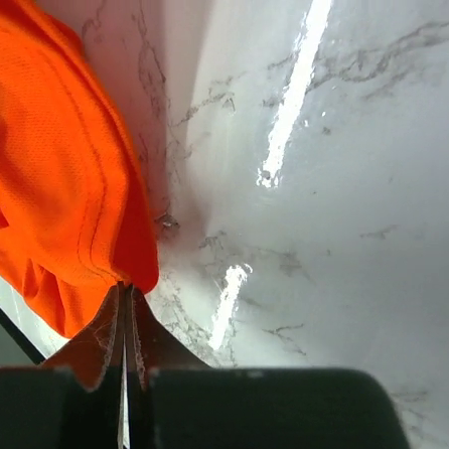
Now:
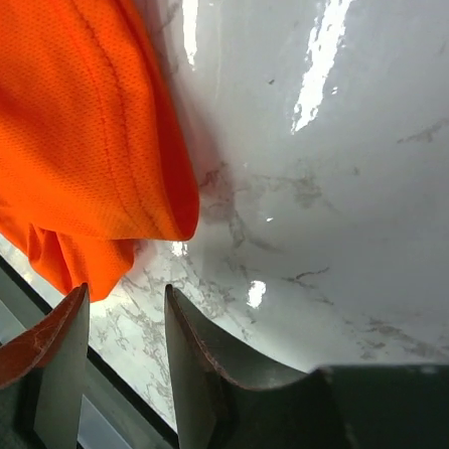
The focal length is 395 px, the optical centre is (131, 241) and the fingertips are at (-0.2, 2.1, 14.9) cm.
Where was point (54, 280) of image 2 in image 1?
[48, 317]
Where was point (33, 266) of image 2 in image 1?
[27, 302]
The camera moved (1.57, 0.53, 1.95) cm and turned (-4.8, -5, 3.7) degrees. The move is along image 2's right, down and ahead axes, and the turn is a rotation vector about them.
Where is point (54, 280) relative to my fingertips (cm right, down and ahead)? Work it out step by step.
Match in image 1: (48, 317)
Lens distortion: small
Without the rotation = (48, 317) rotated by (4.8, 5, -3.7) degrees = (88, 286)
Disparity in x = 88 - 54 = 34 px
Pixels from centre = 88 - 131 = -43 px
Depth = (focal length · move right - pixels from centre · move ahead) / disparity = (395 · 1.57 - (-43) · 1.95) / 34 = (620.15 - (-83.85)) / 34 = 704 / 34 = 20.7 cm
Right of the camera = (x - centre x) · depth / focal length = (54 - 131) · 20.7 / 395 = -4.0 cm
Down from the camera = (y - centre y) · depth / focal length = (280 - 241) · 20.7 / 395 = 2.0 cm
From the fingertips = (right, down, depth) - fingertips = (-4.0, 2.0, 20.7) - (-0.2, 2.1, 14.9) = (-3.8, -0.1, 5.8) cm
Between the fingers? no
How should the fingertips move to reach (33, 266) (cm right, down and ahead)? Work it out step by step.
Match in image 1: (27, 302)
Lens distortion: small
Without the rotation = (27, 302) rotated by (4.8, 5, -3.7) degrees = (67, 273)
Disparity in x = 67 - 33 = 34 px
Pixels from centre = 67 - 131 = -64 px
Depth = (focal length · move right - pixels from centre · move ahead) / disparity = (395 · 1.57 - (-64) · 1.95) / 34 = (620.15 - (-124.8)) / 34 = 744.95 / 34 = 21.9 cm
Right of the camera = (x - centre x) · depth / focal length = (33 - 131) · 21.9 / 395 = -5.4 cm
Down from the camera = (y - centre y) · depth / focal length = (266 - 241) · 21.9 / 395 = 1.4 cm
From the fingertips = (right, down, depth) - fingertips = (-5.4, 1.4, 21.9) - (-0.2, 2.1, 14.9) = (-5.2, -0.7, 7.0) cm
Between the fingers? no
